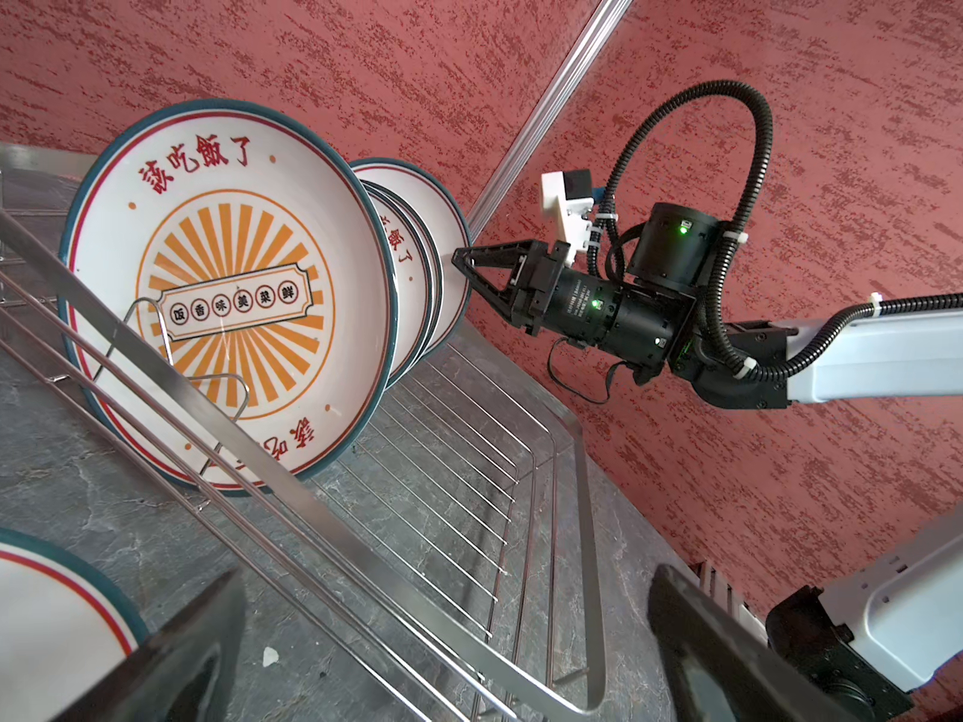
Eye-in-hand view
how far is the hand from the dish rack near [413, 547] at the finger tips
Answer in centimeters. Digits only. 25.6
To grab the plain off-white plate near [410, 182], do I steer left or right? left
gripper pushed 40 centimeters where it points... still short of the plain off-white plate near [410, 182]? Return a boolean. False
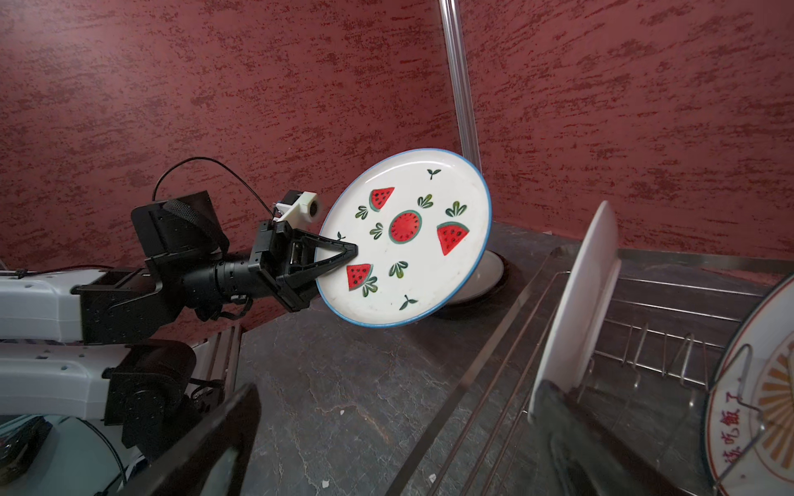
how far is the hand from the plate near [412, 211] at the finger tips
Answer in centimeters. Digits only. 23.7
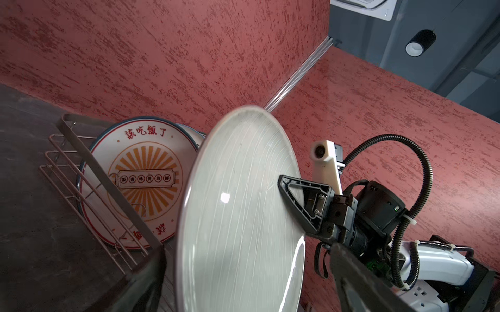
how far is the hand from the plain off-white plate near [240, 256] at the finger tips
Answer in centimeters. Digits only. 4.5
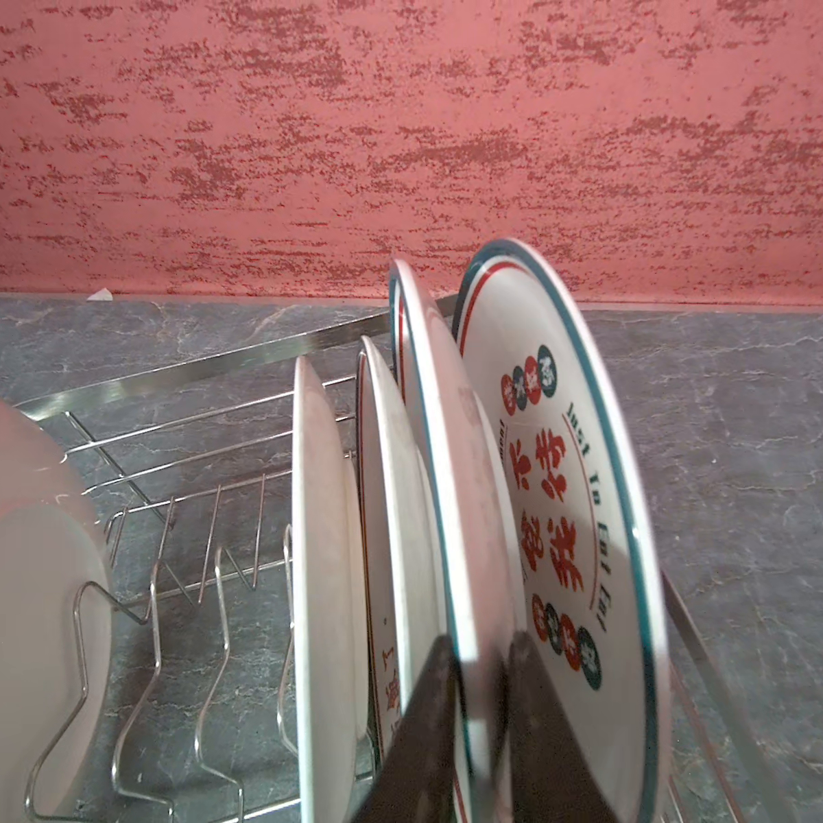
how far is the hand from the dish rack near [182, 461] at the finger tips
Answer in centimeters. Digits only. 34.5
